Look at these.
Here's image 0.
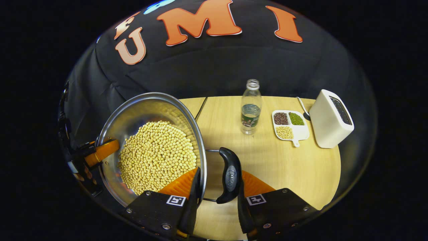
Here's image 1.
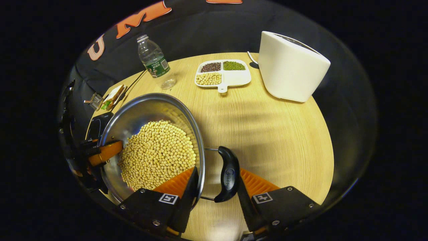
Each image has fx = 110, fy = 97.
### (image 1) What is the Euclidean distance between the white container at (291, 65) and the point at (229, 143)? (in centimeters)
18.5

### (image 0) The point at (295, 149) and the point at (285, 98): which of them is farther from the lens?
point at (285, 98)

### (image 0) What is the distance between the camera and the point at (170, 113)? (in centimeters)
17.7

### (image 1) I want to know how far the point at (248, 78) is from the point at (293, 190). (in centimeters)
25.5

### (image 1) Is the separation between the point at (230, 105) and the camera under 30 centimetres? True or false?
True

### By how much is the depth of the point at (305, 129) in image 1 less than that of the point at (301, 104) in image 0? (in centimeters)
18.1

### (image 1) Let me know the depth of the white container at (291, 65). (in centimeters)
11.2

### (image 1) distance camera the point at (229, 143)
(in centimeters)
17.5

